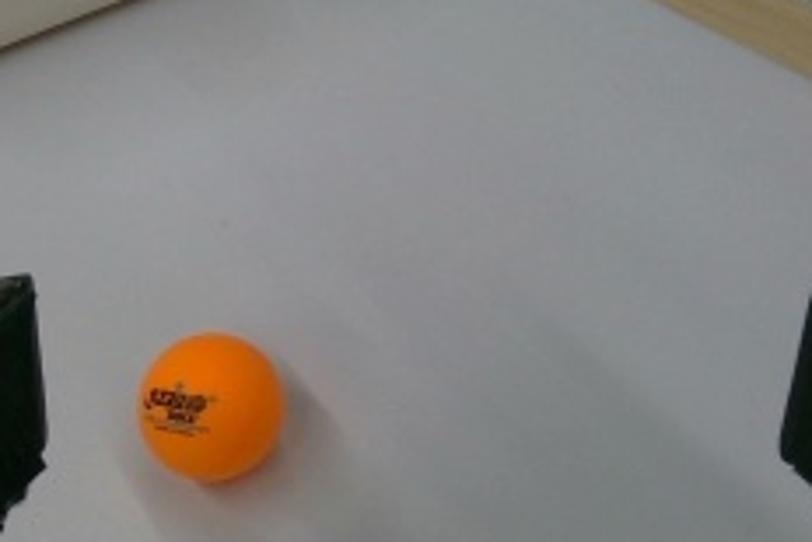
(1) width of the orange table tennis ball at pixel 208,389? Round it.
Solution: approximately 4 cm
